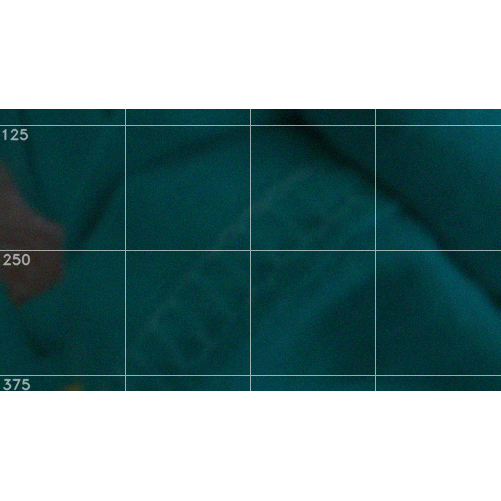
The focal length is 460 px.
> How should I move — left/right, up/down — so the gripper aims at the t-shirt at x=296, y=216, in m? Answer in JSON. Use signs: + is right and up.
{"right_m": 0.01, "up_m": 0.05}
